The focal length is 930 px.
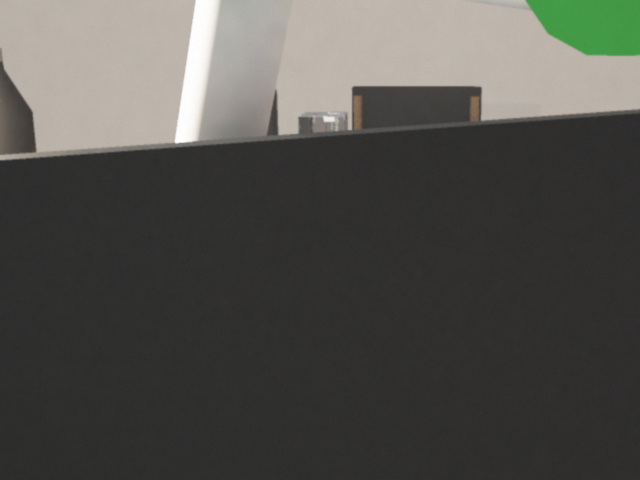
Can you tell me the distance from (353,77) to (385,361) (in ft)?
12.717

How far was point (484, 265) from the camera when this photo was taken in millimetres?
681

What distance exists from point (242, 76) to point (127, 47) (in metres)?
4.236

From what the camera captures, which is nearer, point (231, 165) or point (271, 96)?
point (231, 165)

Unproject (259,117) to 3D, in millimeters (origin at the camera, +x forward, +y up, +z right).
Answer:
(656, 86, -43)

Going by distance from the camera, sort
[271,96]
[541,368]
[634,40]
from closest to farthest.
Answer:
[634,40] < [271,96] < [541,368]

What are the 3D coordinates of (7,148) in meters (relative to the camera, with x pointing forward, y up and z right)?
(1.110, 0.109, -0.374)

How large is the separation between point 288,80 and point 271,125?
10.690ft

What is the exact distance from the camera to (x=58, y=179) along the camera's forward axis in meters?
0.560

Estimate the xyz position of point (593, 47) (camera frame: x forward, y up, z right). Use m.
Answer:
(0.364, 0.075, 0.107)

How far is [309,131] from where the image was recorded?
145.1 centimetres

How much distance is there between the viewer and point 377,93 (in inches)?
119.24

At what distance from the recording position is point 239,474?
0.650 m

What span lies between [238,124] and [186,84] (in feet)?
0.154

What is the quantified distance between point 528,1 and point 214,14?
0.290 meters

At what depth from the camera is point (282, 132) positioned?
459.8 centimetres

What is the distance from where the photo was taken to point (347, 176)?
0.626 m

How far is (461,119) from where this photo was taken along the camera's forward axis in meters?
2.986

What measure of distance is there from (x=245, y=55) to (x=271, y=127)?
2.306 ft

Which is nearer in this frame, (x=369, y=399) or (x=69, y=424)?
(x=69, y=424)

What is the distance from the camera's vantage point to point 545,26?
0.375m

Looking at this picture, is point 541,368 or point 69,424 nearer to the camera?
point 69,424

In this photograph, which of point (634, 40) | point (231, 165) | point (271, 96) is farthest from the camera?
point (271, 96)
